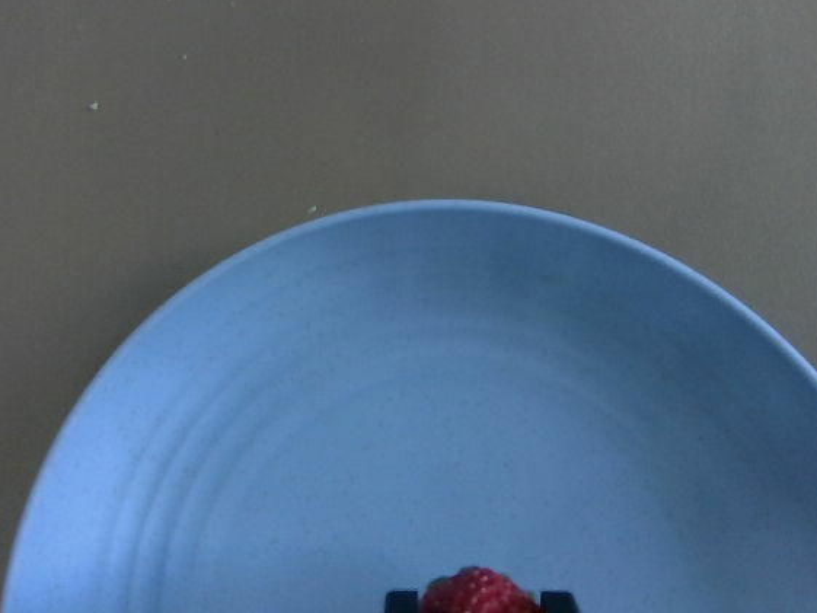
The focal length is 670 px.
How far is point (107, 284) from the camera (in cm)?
21.9
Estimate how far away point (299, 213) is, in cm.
21.3
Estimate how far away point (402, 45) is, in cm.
21.7
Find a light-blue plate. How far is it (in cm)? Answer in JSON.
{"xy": [405, 393], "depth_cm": 19.5}
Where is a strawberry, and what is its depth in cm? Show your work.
Position in the image: (475, 590)
Edge pixels: (427, 589), (522, 589)
Apparent size = 522 − 427 = 95 px
Actual size ≈ 2.0 cm
Distance from the camera = focal length × actual size ÷ apparent size = 670 × 2.0 ÷ 95 = 14.1 cm
